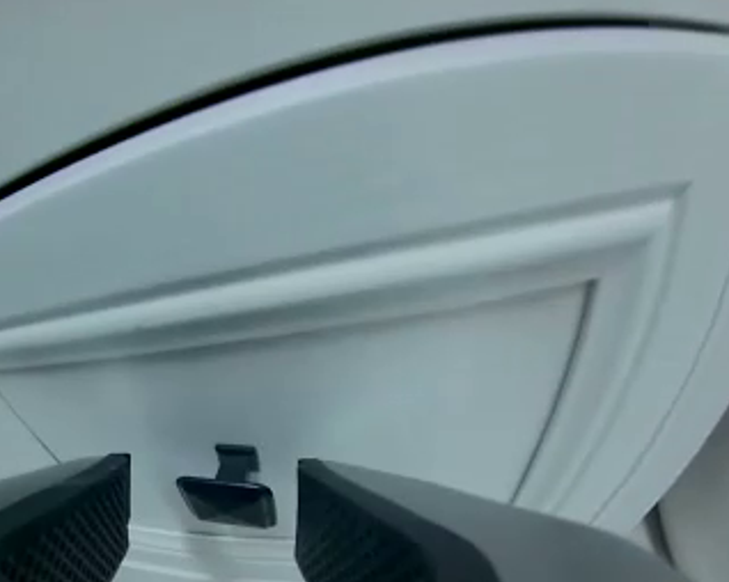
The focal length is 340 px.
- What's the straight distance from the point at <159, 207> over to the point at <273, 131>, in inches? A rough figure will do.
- 1 inch
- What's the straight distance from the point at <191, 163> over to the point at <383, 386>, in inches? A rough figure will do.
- 3 inches
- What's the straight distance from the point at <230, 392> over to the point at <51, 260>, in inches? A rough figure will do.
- 3 inches
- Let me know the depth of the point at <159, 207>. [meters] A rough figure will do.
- 0.06 meters
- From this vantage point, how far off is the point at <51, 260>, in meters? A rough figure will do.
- 0.06 meters
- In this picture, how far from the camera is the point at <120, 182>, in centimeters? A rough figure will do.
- 6 centimeters
